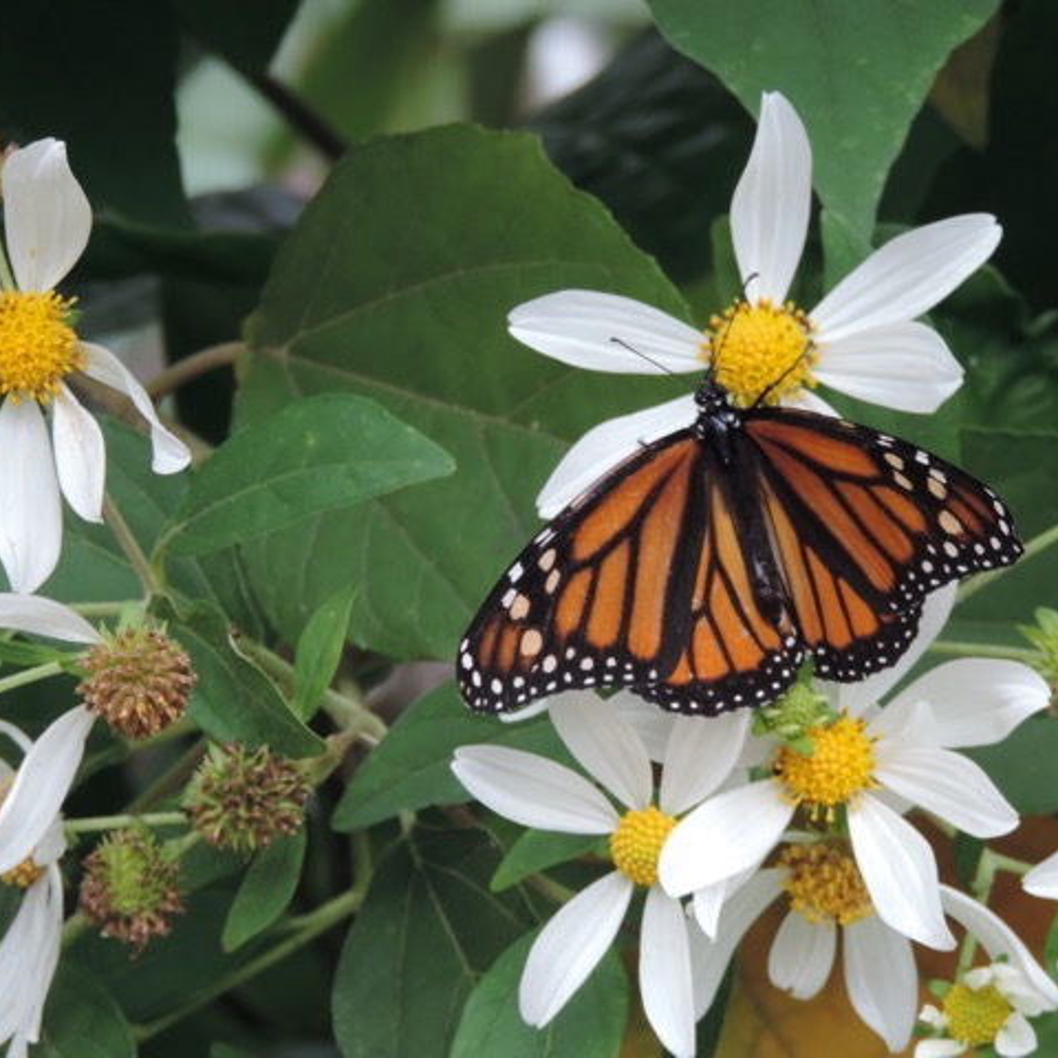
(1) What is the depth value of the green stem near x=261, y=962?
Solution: Approx. 0.480 m
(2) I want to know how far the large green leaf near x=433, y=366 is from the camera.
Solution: Approx. 0.503 m
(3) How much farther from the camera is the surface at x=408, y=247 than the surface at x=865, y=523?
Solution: Approx. 0.075 m
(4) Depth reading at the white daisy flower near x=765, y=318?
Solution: Approx. 0.459 m
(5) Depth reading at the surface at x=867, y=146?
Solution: Approx. 0.457 m
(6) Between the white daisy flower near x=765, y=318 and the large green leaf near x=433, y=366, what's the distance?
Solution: Approx. 0.072 m
